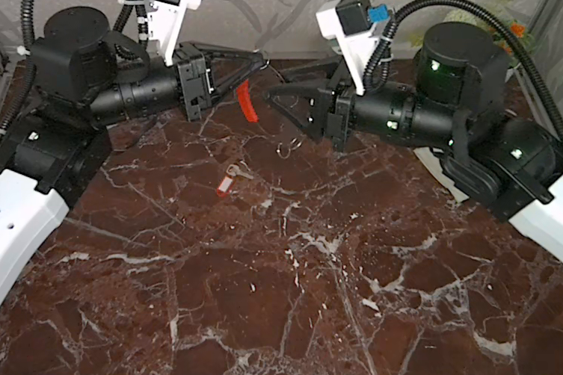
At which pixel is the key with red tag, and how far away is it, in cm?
(232, 172), 105.0 cm
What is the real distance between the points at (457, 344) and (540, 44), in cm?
70.7
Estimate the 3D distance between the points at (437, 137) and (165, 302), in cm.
55.4
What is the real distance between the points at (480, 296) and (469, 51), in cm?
59.0
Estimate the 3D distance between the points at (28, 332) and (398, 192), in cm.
67.3
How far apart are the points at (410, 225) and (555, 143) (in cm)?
53.0
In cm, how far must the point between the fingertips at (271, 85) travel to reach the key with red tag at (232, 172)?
46.8
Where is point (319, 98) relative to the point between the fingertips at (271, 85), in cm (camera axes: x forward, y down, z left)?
-6.4, 1.5, -4.4
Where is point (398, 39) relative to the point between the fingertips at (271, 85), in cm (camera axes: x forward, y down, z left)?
-8.7, -4.1, -11.5
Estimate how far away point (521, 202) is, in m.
0.464
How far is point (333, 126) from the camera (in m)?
0.538
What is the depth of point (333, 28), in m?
0.527
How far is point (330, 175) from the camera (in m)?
1.043
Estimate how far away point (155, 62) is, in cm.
55.8
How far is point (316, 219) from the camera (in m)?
0.983
